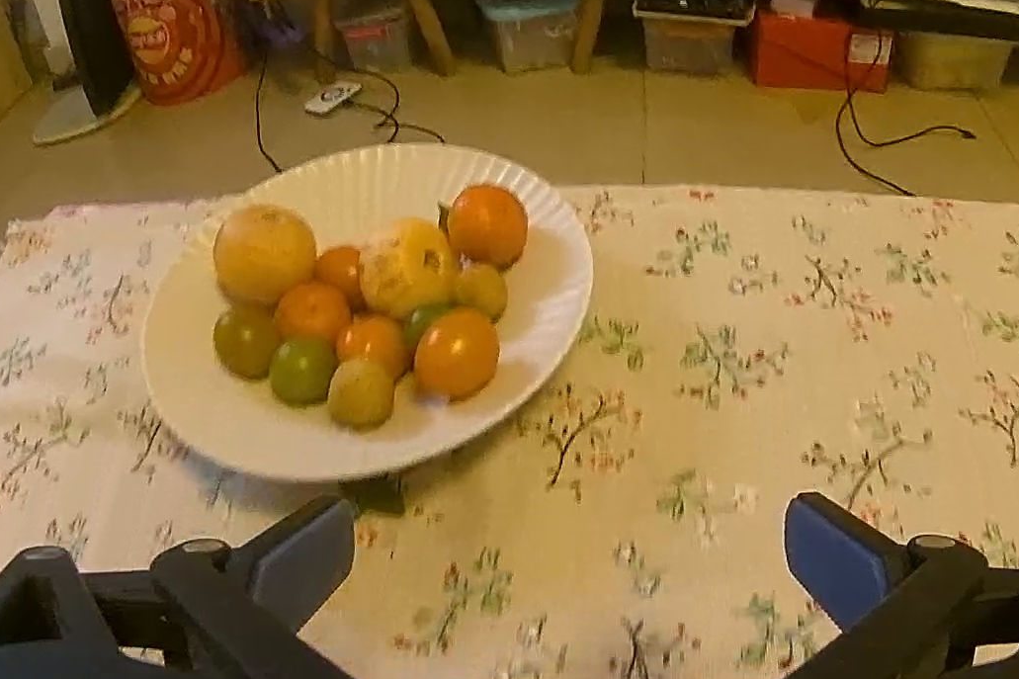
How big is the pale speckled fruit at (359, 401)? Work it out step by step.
True size ≈ 2.8 cm
Endpoints: (357, 428), (364, 357)
Size in the image = sqrt((364 - 357)^2 + (428 - 357)^2) = 71 px
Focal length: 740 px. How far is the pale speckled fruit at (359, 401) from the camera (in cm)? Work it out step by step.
Depth = focal length * true size / size in the image = 740 * 2.8 / 71 = 29.2 cm
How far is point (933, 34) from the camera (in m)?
1.016
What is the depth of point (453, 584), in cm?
26.3
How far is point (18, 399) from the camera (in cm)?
32.5
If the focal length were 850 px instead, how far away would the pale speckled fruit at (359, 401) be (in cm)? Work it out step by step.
Depth = focal length * true size / size in the image = 850 * 2.8 / 71 = 33.5 cm
